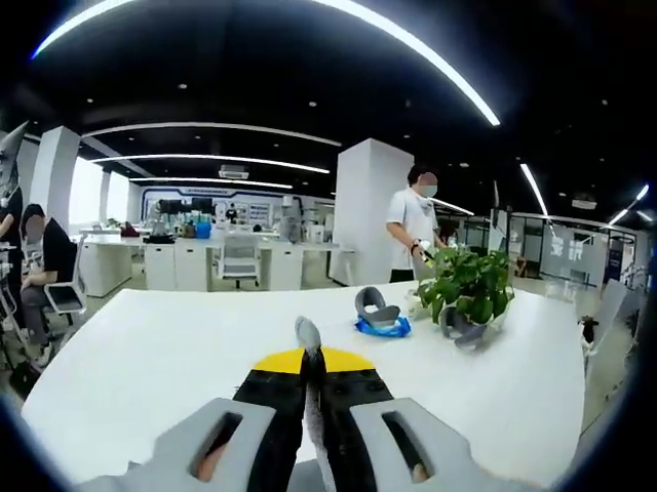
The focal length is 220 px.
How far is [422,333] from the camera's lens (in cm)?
61.3

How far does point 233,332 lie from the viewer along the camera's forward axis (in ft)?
1.787

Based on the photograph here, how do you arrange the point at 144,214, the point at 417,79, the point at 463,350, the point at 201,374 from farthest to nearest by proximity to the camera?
the point at 144,214, the point at 417,79, the point at 463,350, the point at 201,374

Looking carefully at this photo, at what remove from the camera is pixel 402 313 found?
0.790 metres

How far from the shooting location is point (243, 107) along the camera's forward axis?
8.680 ft

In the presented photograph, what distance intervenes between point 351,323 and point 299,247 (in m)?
2.127

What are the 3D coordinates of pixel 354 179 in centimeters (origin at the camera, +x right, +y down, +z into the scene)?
(56.6, -119.5, 357.8)

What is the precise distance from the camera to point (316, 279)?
412.6cm

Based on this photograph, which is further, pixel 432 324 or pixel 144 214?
pixel 144 214

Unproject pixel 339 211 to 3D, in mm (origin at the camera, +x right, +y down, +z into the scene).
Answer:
(323, -696, 3958)

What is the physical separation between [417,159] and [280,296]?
4.210 meters

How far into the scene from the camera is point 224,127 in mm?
3196

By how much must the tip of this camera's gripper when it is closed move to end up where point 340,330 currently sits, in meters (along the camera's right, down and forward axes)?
(0.060, 0.199, 0.513)

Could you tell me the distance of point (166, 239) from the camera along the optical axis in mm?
2167

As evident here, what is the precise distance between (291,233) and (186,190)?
13.700 ft

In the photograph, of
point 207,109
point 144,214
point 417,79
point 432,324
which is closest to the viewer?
point 432,324

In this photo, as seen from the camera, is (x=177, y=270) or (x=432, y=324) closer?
(x=432, y=324)

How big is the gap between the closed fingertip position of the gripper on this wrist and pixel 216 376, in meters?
0.370

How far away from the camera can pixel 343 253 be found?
3.698m

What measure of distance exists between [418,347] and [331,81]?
280.3cm

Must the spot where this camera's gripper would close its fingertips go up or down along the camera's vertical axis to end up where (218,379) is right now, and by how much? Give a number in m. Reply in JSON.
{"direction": "down", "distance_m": 0.208}

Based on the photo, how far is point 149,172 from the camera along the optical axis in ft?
15.528

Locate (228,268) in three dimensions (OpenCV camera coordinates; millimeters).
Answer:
(-1085, 216, 2373)

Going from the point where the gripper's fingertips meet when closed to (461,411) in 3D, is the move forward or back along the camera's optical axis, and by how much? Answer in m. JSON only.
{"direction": "forward", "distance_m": 0.133}

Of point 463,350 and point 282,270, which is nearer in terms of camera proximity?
point 463,350

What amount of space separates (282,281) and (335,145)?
9.429ft

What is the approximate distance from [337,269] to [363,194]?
1.410 m
